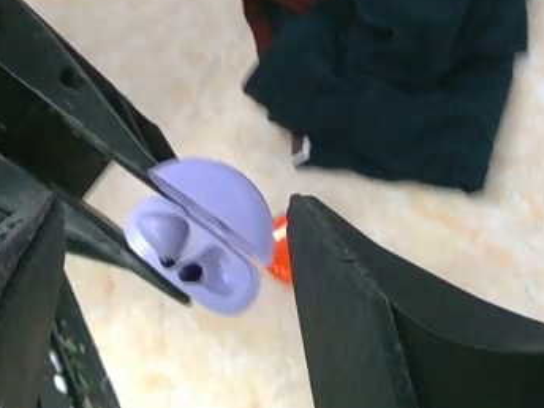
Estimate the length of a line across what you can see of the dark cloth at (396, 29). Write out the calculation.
True size ≈ 20.3 cm
Opposite edges: (249, 23), (525, 36)
Apparent size = √((525 − 249)² + (36 − 23)²) = 276 px
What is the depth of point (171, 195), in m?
0.201
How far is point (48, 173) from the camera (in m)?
0.248
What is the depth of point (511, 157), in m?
0.409
